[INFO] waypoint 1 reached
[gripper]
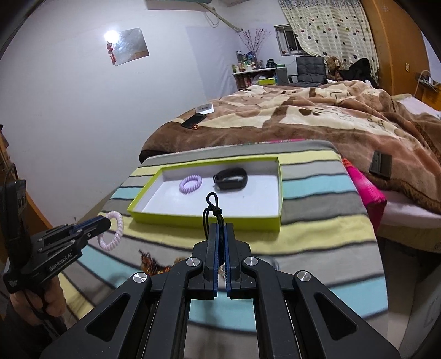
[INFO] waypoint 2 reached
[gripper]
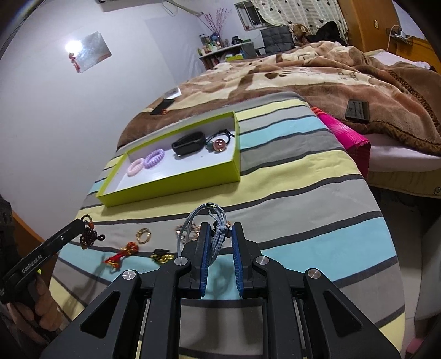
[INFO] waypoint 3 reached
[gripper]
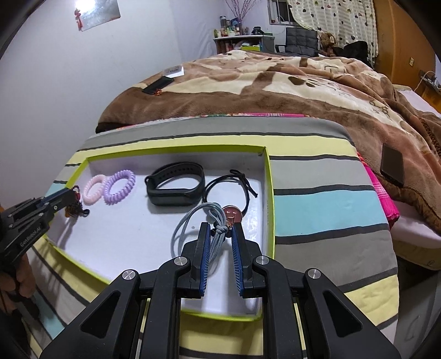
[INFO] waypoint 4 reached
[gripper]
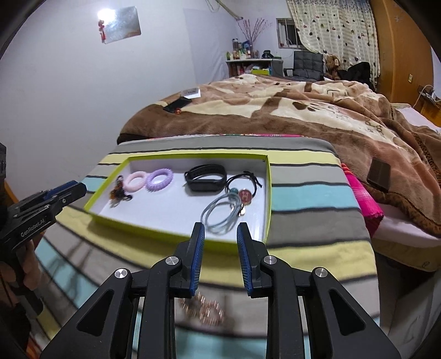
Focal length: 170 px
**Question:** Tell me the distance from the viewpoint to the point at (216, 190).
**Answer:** Roughly 24.7 centimetres.

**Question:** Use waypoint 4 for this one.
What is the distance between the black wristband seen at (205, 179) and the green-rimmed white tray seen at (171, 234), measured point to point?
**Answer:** Roughly 10.2 centimetres.

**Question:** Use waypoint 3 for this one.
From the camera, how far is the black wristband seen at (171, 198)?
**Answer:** Roughly 15.7 centimetres.

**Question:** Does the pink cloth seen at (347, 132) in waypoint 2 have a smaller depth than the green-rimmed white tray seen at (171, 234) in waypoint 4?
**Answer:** Nope.

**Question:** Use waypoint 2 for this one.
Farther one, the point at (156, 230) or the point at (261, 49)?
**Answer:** The point at (261, 49).

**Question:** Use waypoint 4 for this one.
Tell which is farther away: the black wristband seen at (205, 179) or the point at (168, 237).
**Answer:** The black wristband seen at (205, 179).

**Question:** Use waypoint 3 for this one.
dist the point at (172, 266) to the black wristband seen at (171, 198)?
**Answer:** Roughly 9.4 centimetres.

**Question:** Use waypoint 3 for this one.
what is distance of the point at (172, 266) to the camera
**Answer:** Roughly 7.0 centimetres.

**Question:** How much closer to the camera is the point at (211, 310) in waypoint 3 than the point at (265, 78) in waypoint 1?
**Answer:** 193.7 centimetres.

